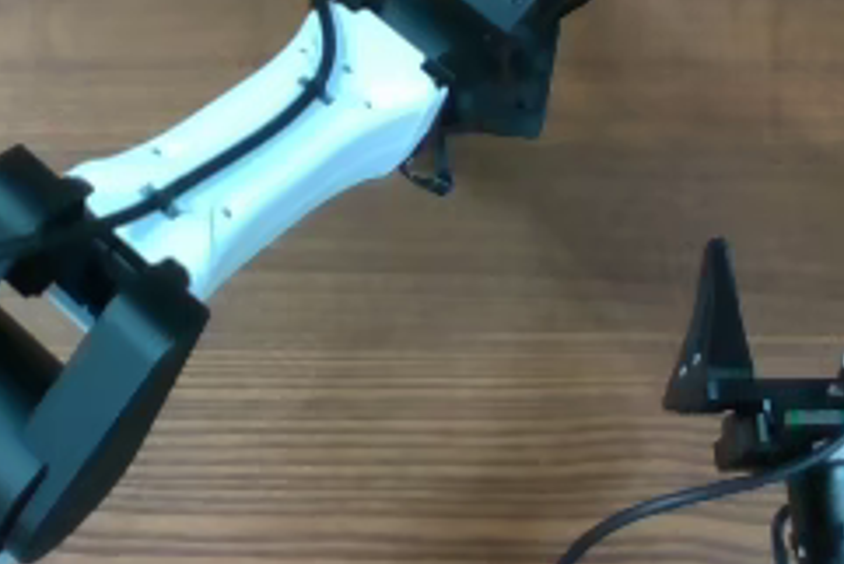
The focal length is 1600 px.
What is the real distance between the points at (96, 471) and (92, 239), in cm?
7.7
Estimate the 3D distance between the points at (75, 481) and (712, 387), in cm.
30.2
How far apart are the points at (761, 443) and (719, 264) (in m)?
0.086
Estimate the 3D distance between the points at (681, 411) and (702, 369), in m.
0.036
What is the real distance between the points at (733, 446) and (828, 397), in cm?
4.8
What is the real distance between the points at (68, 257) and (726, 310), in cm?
31.8
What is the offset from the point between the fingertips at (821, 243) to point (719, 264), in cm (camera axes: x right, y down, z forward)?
-5.2, 0.9, -1.5
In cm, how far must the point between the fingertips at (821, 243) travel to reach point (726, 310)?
7.0
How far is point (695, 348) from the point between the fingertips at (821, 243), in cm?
7.6
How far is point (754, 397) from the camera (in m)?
0.682
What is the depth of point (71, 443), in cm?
52.7
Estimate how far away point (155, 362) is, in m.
0.510
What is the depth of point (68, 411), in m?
0.526
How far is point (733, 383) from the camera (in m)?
0.682
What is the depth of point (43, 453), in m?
0.533
